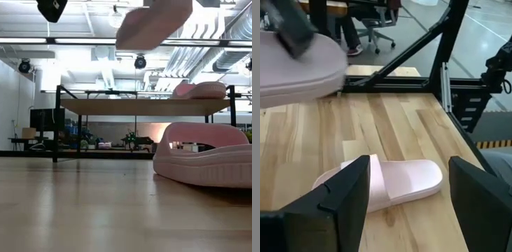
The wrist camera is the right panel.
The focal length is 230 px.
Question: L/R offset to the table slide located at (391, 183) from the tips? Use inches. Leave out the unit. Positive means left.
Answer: 0.5

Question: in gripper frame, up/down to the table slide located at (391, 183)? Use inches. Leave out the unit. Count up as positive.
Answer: -7.2

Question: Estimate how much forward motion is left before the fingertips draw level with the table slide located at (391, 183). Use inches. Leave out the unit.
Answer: 10.3

